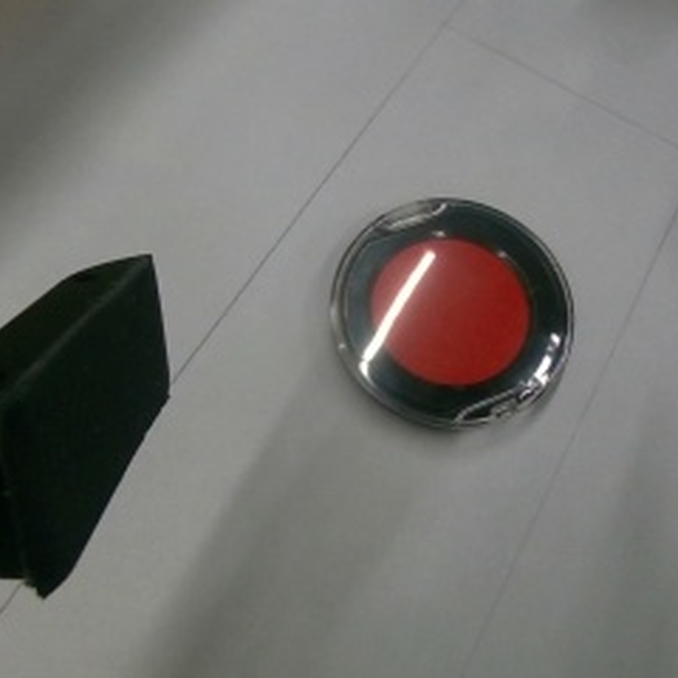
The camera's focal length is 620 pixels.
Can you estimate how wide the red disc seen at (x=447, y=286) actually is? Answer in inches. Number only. 1.6
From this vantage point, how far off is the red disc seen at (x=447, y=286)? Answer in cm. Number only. 15.8
